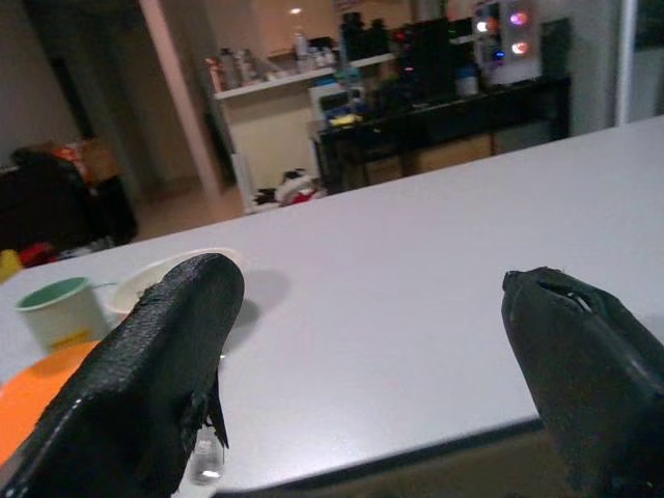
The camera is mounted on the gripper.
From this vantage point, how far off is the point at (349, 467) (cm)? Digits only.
26.9
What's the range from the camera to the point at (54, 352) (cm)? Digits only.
43.3
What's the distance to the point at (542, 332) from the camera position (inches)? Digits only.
3.3
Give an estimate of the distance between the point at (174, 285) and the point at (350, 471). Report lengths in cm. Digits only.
24.4
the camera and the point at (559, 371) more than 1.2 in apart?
Yes.
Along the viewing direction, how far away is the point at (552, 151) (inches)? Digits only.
34.6
